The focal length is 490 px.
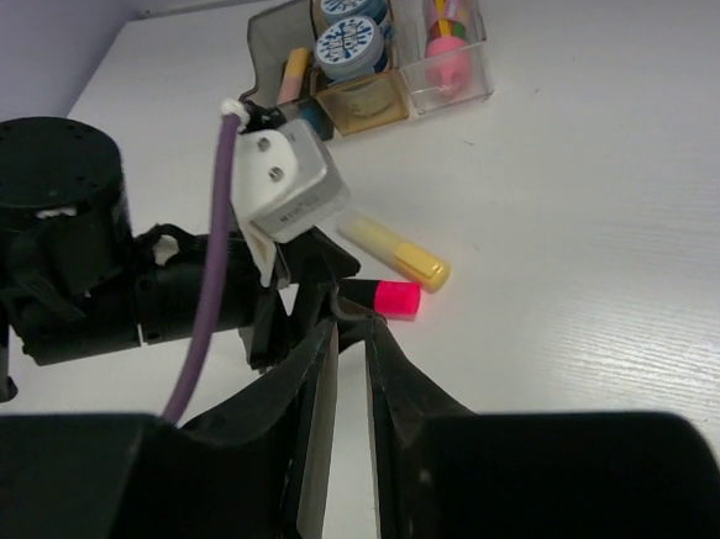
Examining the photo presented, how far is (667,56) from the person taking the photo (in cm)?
39.5

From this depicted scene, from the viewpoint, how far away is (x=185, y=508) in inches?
1.63

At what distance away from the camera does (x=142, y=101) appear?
0.68 metres

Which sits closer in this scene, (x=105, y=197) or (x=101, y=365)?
(x=105, y=197)

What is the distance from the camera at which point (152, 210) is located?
0.56 meters

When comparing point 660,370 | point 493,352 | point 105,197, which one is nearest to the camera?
point 105,197

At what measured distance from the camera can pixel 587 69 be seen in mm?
420

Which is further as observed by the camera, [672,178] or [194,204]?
[194,204]

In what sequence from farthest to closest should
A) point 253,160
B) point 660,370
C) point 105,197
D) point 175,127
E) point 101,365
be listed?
point 175,127 > point 101,365 > point 660,370 > point 253,160 > point 105,197

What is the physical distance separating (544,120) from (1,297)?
1.306ft

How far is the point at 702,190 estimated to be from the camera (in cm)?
33.7

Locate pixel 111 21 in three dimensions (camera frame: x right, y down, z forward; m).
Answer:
(-0.419, -0.419, 0.819)

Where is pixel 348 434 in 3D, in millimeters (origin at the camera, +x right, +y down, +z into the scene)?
(-8, 122, 359)

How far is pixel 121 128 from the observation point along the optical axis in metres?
0.67

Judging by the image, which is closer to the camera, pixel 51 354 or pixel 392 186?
pixel 51 354

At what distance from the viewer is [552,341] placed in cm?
33.3

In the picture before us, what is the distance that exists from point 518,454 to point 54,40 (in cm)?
93.3

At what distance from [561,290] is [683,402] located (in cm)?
10.1

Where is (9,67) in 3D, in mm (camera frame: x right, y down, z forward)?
(-501, -289, 695)

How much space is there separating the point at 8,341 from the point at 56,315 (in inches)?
1.08

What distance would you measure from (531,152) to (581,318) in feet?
0.50

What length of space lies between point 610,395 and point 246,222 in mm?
249

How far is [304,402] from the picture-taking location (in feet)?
0.28
